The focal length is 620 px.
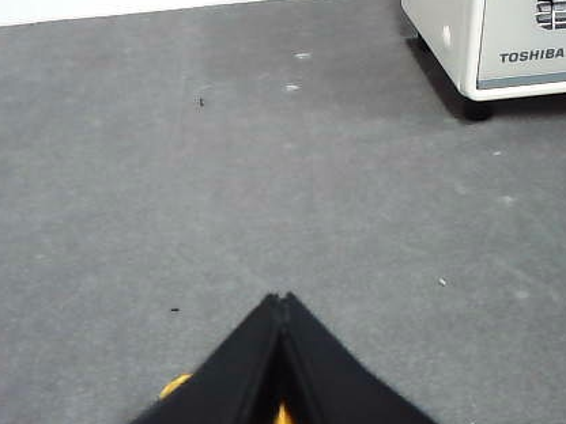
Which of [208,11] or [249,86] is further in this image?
[208,11]

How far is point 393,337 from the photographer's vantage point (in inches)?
11.12

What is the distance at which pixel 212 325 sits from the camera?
29.8cm

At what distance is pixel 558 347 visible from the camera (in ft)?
0.889

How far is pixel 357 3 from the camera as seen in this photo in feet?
2.249

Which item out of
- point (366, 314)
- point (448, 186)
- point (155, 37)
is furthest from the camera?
point (155, 37)

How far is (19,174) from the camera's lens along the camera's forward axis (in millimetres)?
432

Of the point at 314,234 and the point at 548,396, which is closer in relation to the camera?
the point at 548,396

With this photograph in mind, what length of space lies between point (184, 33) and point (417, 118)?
0.314 meters

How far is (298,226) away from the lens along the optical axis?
35.6 cm

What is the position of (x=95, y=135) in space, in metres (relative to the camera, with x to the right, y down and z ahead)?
(-0.144, -0.059, 0.473)

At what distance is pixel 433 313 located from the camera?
0.962 feet

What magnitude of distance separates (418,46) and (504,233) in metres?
0.283

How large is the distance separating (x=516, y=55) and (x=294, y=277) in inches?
8.27

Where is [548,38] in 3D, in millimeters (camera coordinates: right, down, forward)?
(168, -110, 389)

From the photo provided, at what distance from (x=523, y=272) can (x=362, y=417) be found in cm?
25.2

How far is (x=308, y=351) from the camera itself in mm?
102

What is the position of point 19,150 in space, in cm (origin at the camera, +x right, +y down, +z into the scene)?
(-19.8, -4.7, 46.3)

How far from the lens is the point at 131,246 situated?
0.354 metres

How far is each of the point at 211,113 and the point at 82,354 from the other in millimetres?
248

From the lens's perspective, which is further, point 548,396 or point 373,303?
point 373,303

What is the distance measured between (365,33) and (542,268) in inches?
14.38

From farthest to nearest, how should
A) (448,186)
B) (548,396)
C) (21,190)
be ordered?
(21,190)
(448,186)
(548,396)
